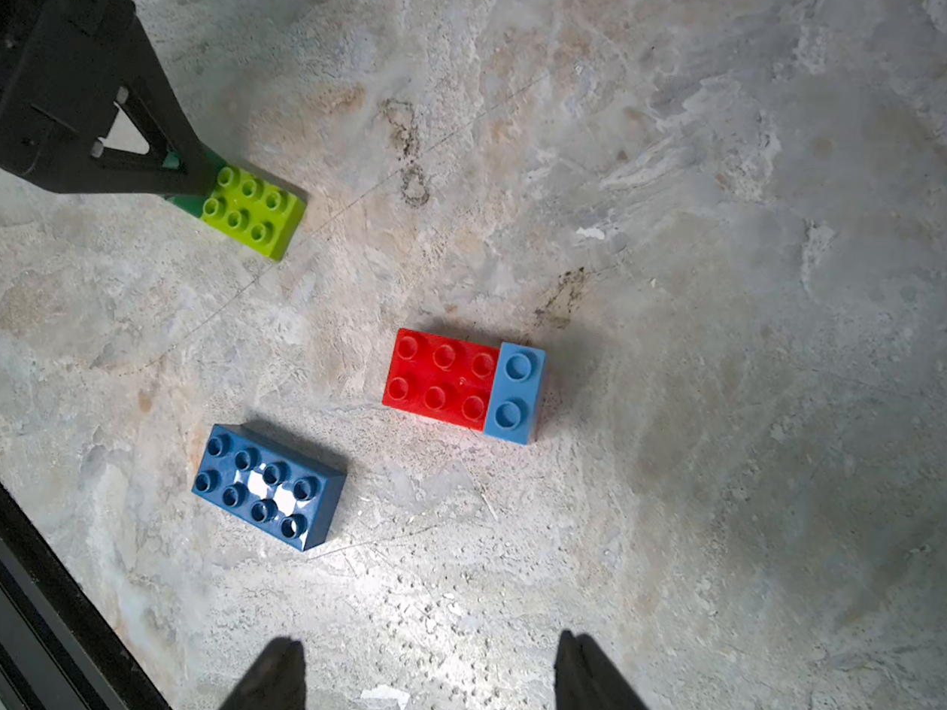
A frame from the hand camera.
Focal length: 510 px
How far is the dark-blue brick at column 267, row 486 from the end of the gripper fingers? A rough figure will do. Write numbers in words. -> Six inches
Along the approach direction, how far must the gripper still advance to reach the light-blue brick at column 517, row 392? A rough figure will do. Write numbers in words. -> Four inches
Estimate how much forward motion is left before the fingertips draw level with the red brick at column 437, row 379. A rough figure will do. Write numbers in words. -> Five inches
